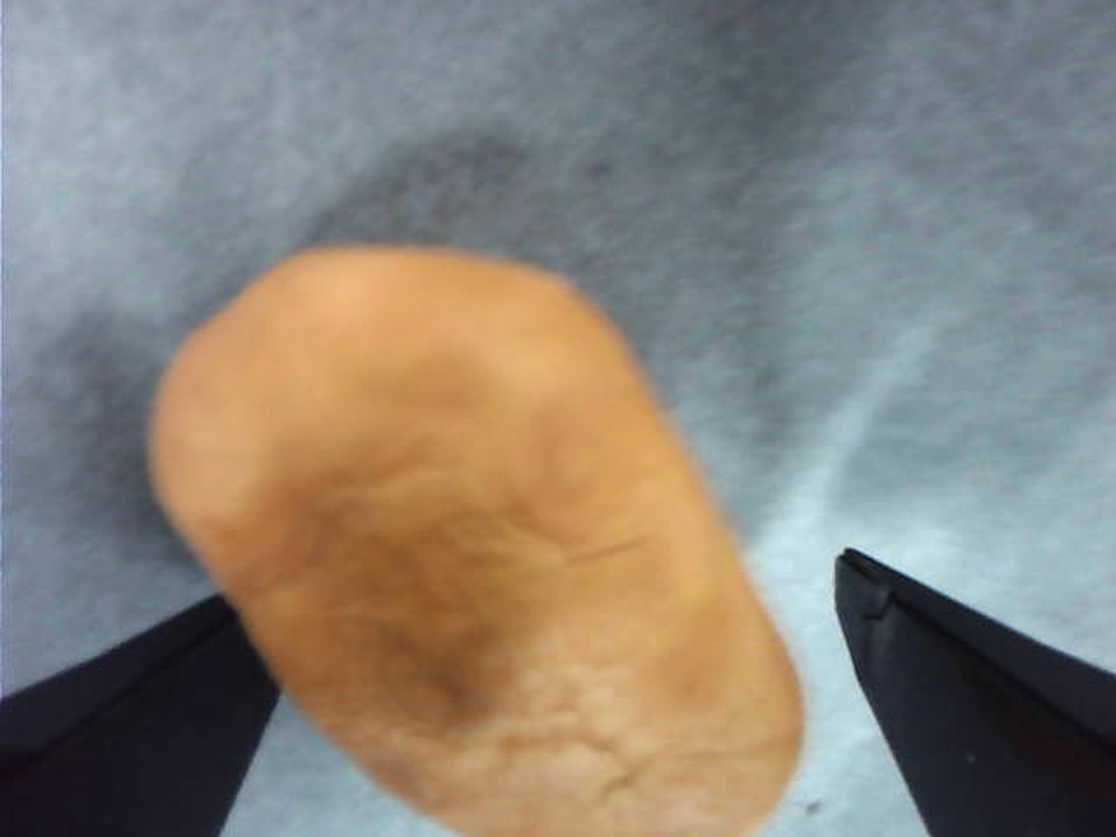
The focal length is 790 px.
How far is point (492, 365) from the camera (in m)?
0.094
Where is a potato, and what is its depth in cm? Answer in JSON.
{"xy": [469, 543], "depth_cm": 9.8}
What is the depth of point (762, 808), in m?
0.120
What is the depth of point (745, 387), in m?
0.153
